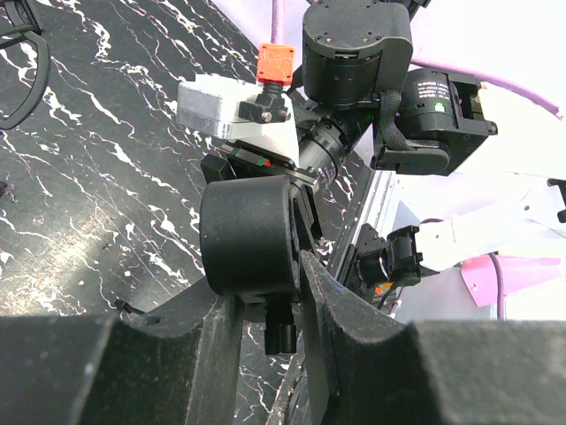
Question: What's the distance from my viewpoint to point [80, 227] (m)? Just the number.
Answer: 0.390

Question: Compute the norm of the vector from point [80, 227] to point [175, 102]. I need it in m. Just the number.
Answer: 0.241

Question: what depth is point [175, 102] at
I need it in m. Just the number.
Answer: 0.527

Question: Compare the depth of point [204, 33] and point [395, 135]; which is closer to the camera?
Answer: point [395, 135]

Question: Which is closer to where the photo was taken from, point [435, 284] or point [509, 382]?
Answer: point [509, 382]

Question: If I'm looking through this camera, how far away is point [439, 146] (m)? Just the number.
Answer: 0.264

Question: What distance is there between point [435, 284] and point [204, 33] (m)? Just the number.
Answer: 0.712

